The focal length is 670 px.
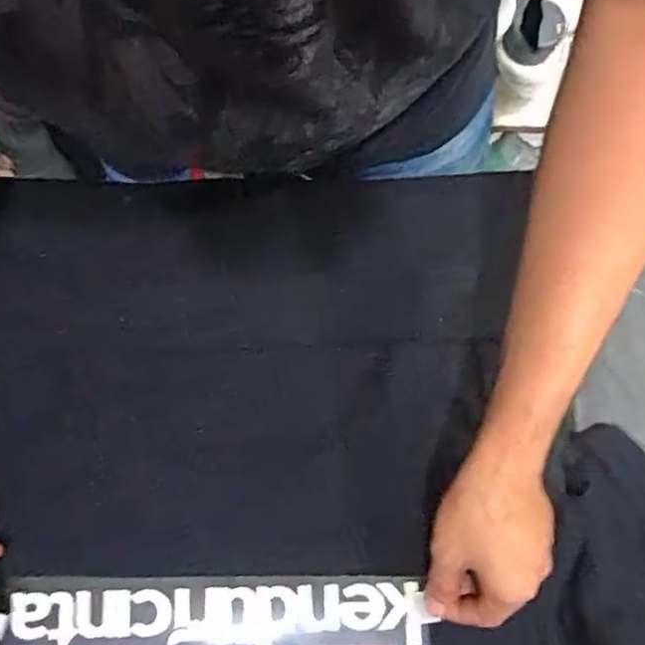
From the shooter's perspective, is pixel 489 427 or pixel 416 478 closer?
pixel 489 427

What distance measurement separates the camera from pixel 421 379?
53.0 cm

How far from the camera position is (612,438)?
1.698 feet

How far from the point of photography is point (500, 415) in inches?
14.99

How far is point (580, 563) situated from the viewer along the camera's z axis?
488mm

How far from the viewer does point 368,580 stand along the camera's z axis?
0.475 m

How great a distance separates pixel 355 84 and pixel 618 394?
32.7cm

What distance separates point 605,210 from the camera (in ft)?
1.113

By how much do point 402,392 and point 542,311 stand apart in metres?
0.181

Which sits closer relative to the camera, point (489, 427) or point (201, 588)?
point (489, 427)

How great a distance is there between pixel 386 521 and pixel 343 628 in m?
0.083

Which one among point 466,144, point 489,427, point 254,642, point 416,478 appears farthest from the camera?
point 466,144

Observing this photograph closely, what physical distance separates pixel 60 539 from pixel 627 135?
1.453 ft

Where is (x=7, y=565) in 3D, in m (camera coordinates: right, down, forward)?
(-0.226, 0.175, 0.459)

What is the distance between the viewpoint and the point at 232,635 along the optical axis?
0.462 metres

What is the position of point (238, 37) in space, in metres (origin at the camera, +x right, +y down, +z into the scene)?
(-0.037, -0.124, 0.302)

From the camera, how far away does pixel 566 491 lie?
49.5cm

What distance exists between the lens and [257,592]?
471 millimetres

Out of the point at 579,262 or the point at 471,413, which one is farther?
the point at 471,413

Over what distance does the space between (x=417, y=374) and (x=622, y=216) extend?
226 millimetres

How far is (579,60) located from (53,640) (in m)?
0.489

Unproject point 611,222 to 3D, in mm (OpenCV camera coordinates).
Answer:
(142, -48, 339)

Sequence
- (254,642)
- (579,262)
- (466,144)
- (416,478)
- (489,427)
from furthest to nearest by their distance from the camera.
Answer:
(466,144)
(416,478)
(254,642)
(489,427)
(579,262)
